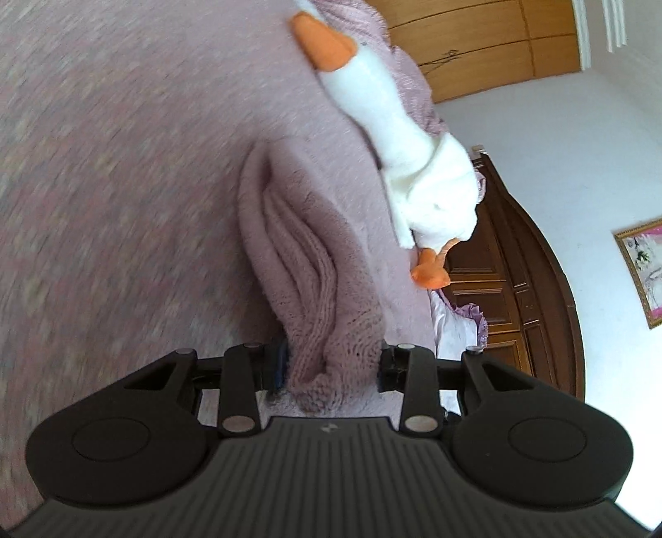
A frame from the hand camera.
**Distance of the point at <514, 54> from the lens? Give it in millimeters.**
Estimated at 1890 mm.

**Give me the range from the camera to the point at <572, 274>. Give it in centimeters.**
I'd say 122.6 cm.

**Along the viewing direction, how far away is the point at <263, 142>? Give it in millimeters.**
About 236 mm from the camera.

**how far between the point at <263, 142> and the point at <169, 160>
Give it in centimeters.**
About 10.1 cm.

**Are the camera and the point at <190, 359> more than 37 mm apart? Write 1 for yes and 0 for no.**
1

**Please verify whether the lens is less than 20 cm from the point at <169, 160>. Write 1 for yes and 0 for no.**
1

